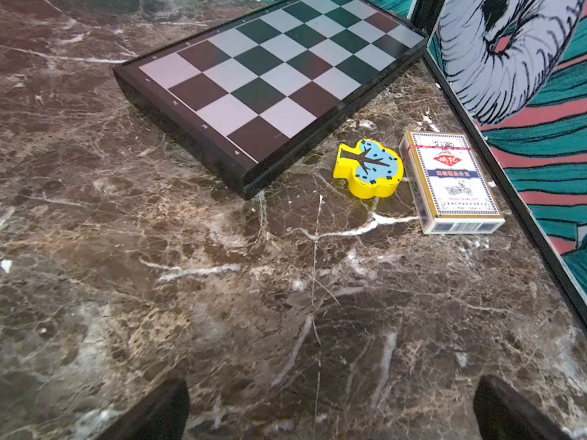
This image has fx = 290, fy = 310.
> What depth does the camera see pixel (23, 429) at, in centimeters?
The depth is 14.7 centimeters.
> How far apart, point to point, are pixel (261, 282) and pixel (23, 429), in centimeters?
About 12.4 centimeters, straight-line.
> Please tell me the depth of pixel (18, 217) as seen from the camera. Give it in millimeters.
That's 203 millimeters.
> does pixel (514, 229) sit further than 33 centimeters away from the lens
no
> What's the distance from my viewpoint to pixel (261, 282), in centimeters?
Depth: 18.8 centimeters.
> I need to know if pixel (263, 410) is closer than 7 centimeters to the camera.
no
